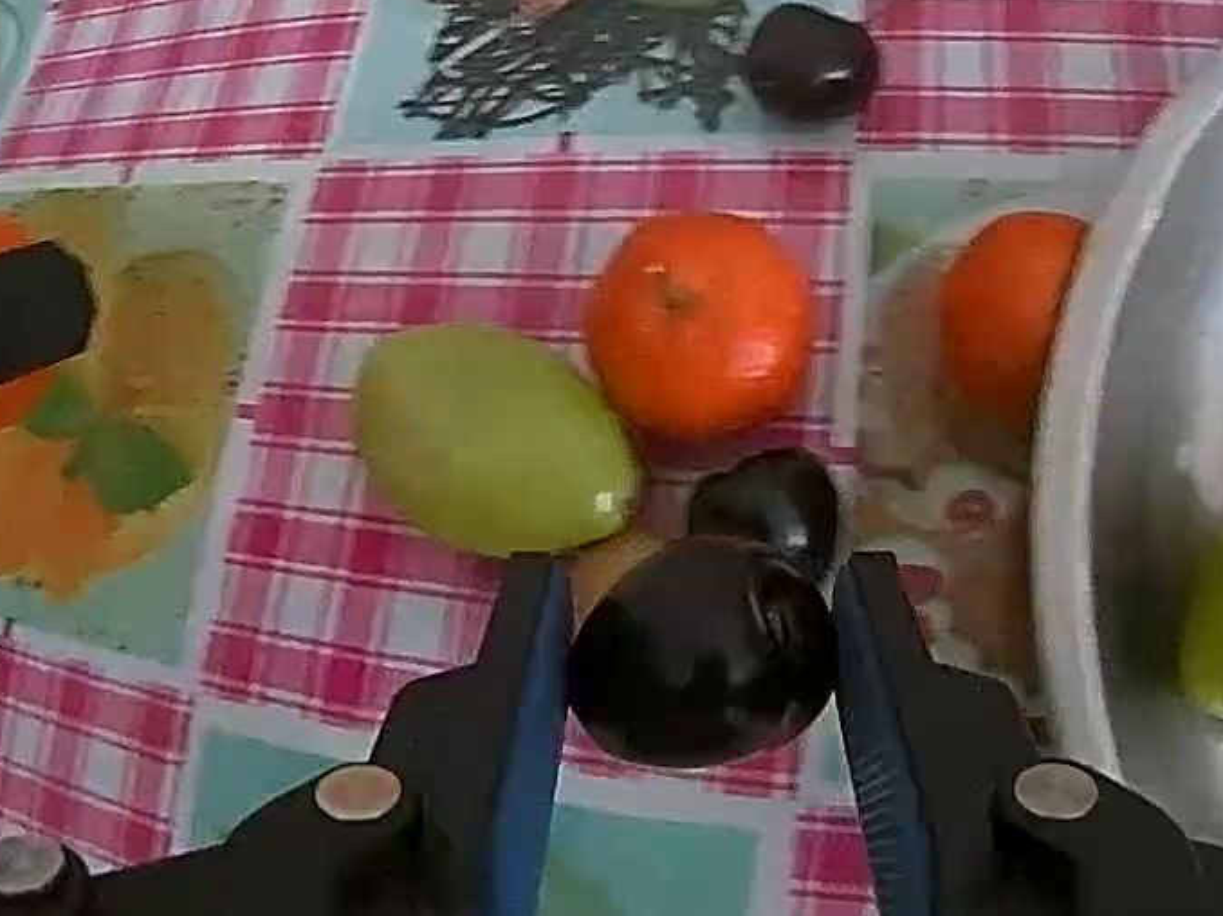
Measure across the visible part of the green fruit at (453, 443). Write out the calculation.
Actual span ≈ 4.7 cm
Opposite edges: (357, 452), (623, 428)
Apparent span = √((623 − 357)² + (452 − 428)²) = 267 px
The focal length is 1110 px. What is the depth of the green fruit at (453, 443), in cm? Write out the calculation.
Distance from the camera = focal length × actual span / apparent span = 1110 × 4.7 / 267 = 19.5 cm
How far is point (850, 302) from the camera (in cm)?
21.1
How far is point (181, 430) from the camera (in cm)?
23.3
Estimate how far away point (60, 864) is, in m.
0.065
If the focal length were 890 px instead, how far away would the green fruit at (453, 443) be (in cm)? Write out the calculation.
Distance from the camera = focal length × actual span / apparent span = 890 × 4.7 / 267 = 15.7 cm
